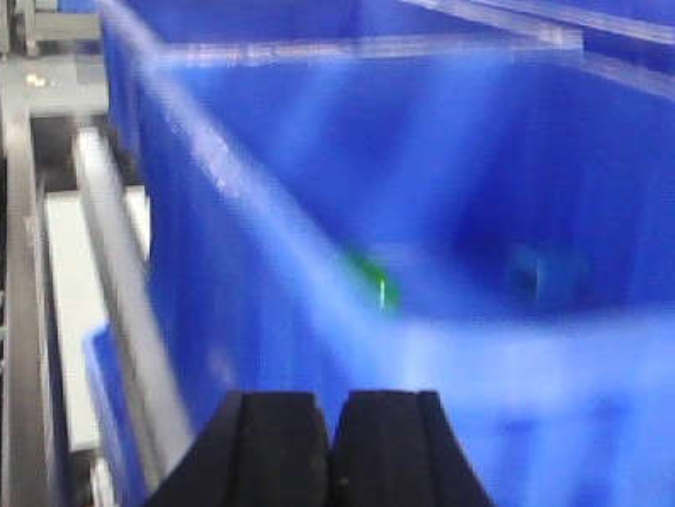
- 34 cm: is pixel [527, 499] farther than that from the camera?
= No
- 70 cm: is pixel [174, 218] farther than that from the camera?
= No
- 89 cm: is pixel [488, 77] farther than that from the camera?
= No
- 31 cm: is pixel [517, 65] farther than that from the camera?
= Yes
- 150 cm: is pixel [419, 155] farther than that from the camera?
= No
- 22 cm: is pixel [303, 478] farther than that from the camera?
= No
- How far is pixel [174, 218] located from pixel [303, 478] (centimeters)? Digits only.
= 40.7
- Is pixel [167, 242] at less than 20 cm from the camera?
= No
